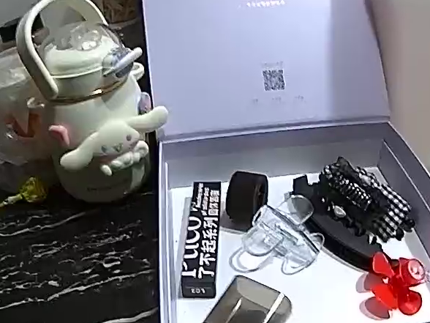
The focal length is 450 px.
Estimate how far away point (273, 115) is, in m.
0.40
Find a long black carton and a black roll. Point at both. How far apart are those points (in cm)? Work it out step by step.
Long black carton: at (200, 240), depth ≈ 35.3 cm
Black roll: at (248, 196), depth ≈ 36.3 cm
Gap in the image plane ≈ 5.2 cm
Depth gap = 36.3 - 35.3 = 1.0 cm
Distance = √(gap in the image plane² + depth gap²) = √(5.2² + 1.0²) = 5.3 cm
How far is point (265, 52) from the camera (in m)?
0.39
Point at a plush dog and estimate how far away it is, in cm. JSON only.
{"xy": [110, 144], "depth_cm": 36.4}
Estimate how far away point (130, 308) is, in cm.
34.0
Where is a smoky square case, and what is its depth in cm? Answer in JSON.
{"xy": [244, 315], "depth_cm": 28.5}
